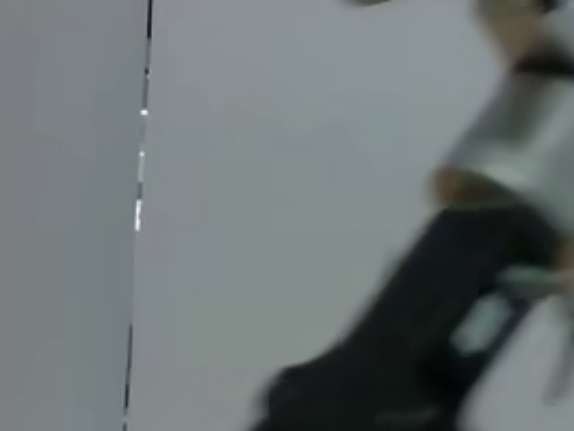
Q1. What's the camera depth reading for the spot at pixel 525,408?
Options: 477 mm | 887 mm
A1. 887 mm

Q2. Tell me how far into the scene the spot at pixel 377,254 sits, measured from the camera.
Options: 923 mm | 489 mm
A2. 923 mm

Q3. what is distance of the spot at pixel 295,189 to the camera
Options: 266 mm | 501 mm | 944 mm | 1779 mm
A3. 944 mm

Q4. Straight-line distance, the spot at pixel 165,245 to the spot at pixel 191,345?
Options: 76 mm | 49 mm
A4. 76 mm

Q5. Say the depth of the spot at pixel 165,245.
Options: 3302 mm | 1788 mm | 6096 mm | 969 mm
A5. 969 mm

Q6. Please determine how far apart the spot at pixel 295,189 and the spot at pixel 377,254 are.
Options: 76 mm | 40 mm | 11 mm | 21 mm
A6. 76 mm

